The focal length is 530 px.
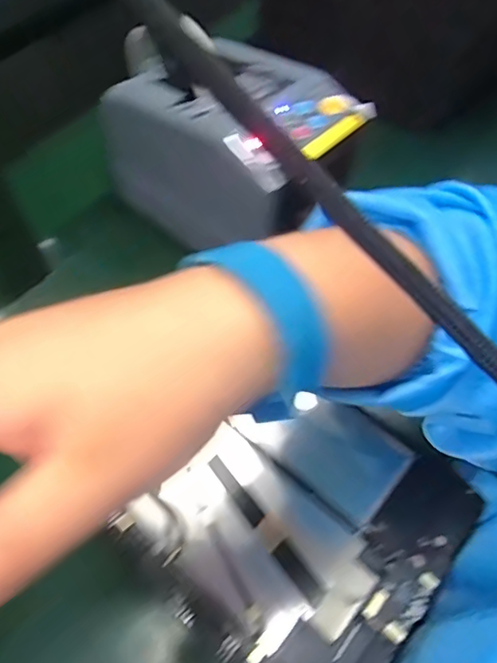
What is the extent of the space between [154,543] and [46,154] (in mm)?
1326

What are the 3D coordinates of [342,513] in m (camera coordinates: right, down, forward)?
(0.051, 0.099, 0.287)

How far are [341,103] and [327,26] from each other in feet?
0.836

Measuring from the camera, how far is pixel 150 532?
0.281 metres

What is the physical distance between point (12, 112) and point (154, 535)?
139.3 centimetres

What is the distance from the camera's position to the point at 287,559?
27.6 centimetres

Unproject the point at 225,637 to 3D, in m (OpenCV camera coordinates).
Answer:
(-0.011, 0.147, 0.254)

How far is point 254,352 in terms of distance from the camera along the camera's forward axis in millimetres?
142

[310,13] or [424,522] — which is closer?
[424,522]

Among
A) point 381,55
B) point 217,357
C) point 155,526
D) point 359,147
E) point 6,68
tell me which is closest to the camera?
point 217,357

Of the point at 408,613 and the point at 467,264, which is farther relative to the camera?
the point at 408,613

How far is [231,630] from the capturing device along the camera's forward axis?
0.836 feet

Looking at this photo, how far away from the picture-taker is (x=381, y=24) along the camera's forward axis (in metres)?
0.521

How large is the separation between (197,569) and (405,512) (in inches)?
4.50

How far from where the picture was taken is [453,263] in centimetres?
18.9

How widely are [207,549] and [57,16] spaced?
1.439 m

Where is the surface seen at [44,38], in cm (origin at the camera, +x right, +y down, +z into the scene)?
(-51.0, -73.1, 131.5)

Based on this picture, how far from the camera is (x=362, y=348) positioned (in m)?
0.195

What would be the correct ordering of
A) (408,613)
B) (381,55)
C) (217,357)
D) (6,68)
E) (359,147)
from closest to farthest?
(217,357), (408,613), (381,55), (359,147), (6,68)

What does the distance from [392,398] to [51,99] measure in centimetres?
145.9

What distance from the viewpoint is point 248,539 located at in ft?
0.921

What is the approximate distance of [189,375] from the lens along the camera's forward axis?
0.135 m

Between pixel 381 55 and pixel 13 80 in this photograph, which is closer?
pixel 381 55
